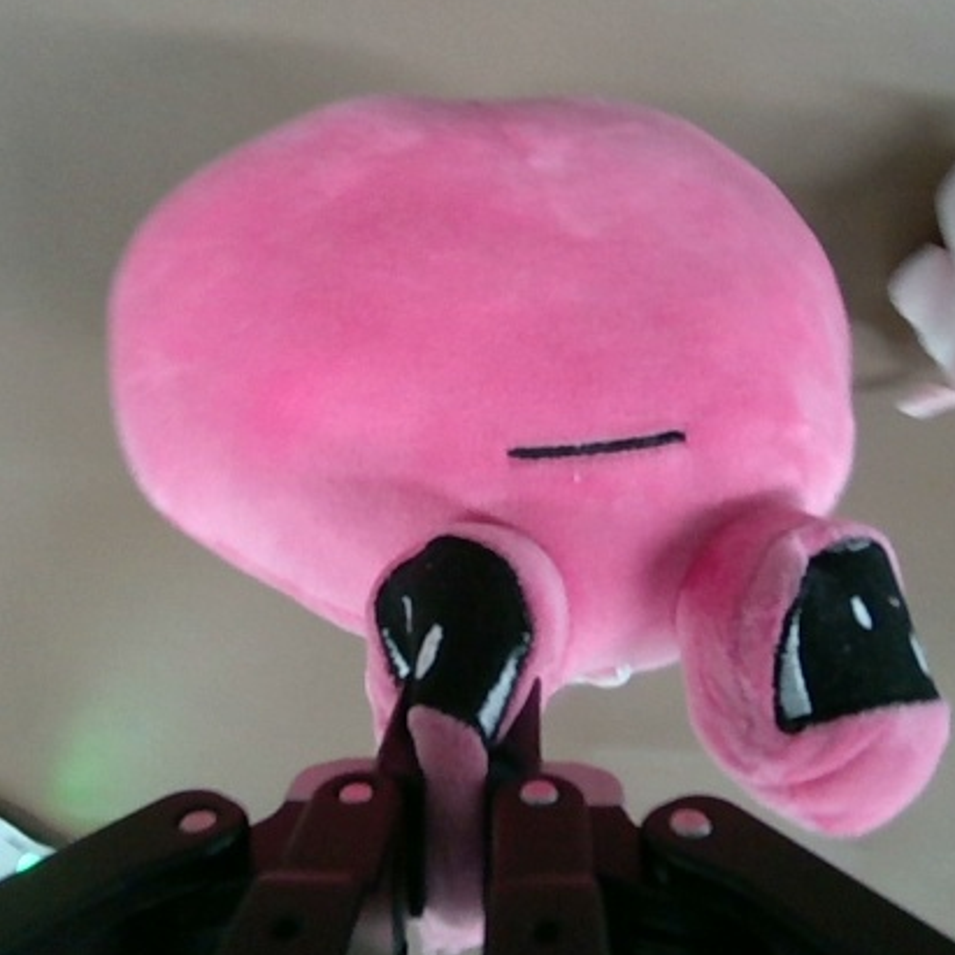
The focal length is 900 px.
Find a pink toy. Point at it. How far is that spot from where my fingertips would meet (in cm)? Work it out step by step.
Where the fingertips would meet: at (468, 759), depth ≈ 16.4 cm
Pink toy: at (484, 372), depth ≈ 17.5 cm
Forward = object depth - fingertip depth = 17.5 - 16.4 = 1.1 cm
Right of the fingertips ≈ 0.2 cm
Down from the fingertips ≈ -7.1 cm
Total distance = sqrt(forward^2 + right^2 + down^2) = sqrt(1.1^2 + 0.2^2 + (-7.1)^2) = 7.2 cm
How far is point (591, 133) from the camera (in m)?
0.201
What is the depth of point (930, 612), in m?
0.596
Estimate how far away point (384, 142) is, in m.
0.199
